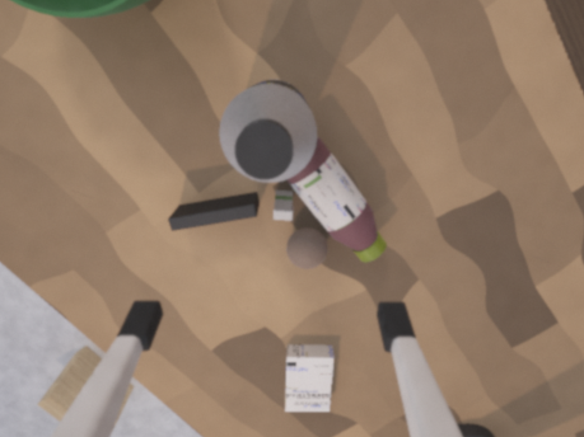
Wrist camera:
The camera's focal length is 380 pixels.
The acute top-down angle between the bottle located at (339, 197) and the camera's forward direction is 36 degrees.
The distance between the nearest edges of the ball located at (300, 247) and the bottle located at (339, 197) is 0.7 cm.
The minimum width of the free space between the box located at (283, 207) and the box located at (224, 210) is 1.6 cm.
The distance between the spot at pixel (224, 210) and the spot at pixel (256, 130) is 15.2 cm.
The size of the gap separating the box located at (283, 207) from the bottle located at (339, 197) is 0.7 cm.
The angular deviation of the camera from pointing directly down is 22 degrees.
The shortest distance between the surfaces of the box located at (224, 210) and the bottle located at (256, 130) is 4.3 cm.
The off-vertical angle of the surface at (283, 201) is 0 degrees.
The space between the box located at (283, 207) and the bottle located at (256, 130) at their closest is 3.9 cm.
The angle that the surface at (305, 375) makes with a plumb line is 90 degrees.
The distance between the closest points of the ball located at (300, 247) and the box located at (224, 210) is 4.1 cm.
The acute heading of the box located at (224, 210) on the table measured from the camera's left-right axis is 10 degrees.
